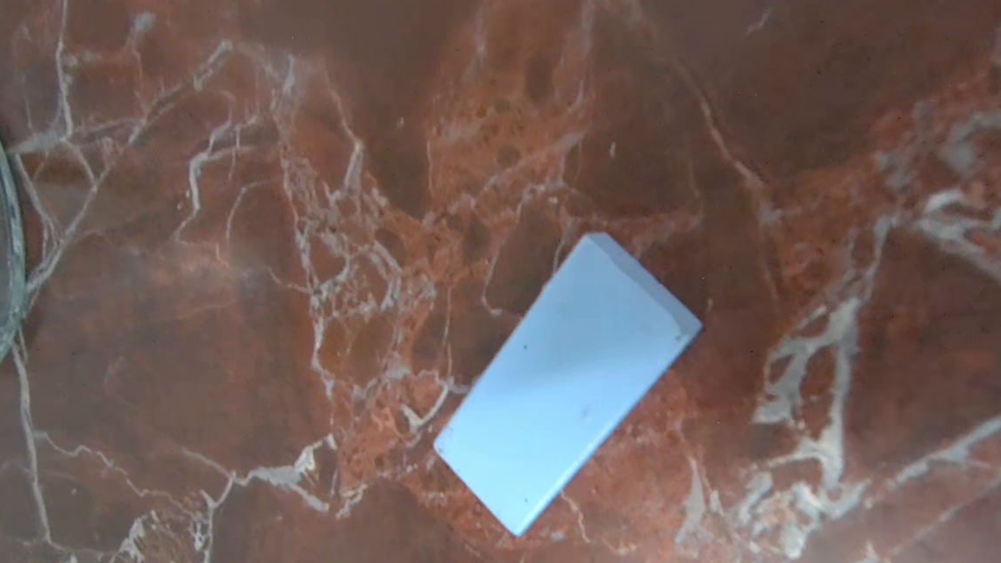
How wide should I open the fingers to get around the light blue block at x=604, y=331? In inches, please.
1.1 in

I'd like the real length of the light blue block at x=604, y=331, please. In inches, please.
2.4 in

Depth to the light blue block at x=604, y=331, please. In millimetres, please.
120 mm

